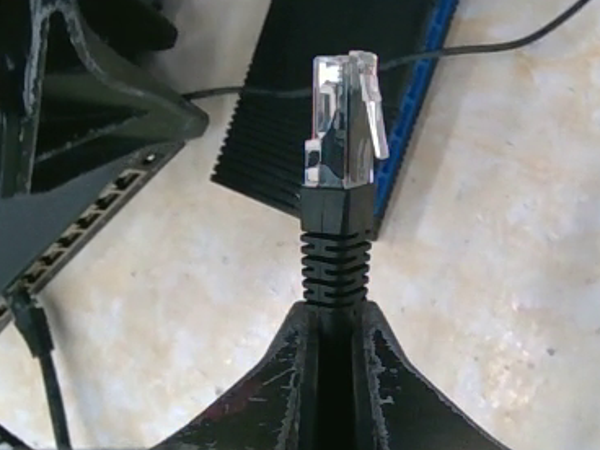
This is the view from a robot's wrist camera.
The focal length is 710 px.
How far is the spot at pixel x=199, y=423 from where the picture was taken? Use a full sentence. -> Relative to the camera, the spot at pixel x=199, y=423 sits at a depth of 8.5 cm.
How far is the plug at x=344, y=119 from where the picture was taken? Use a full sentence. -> Relative to the camera, the plug at x=344, y=119 sits at a depth of 11.2 cm.
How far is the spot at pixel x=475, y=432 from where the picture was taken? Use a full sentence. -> Relative to the camera, the spot at pixel x=475, y=432 sits at a depth of 7.9 cm.
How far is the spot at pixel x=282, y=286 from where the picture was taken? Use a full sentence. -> Relative to the camera, the spot at pixel x=282, y=286 sits at a depth of 30.0 cm.
